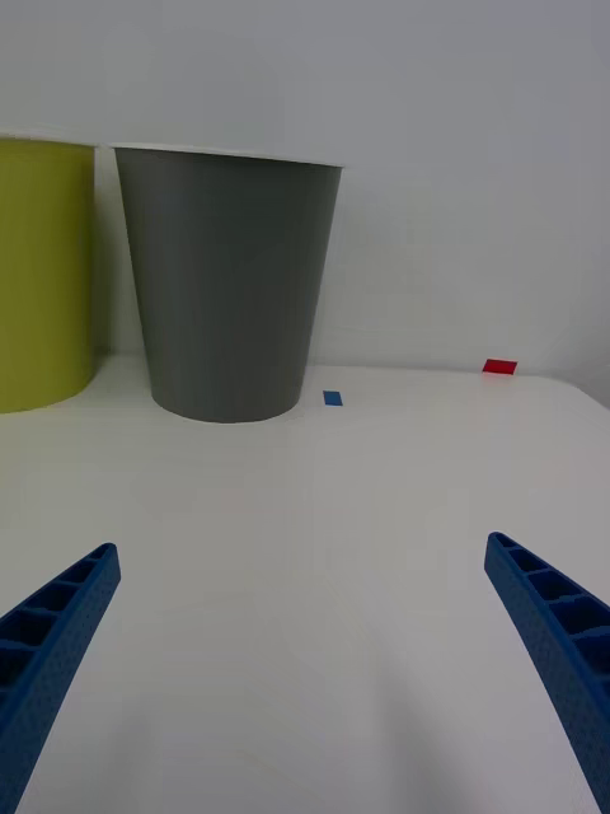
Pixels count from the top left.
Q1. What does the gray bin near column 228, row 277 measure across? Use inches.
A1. 6.5 inches.

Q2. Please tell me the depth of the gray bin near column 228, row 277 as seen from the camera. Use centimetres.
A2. 40.2 centimetres.

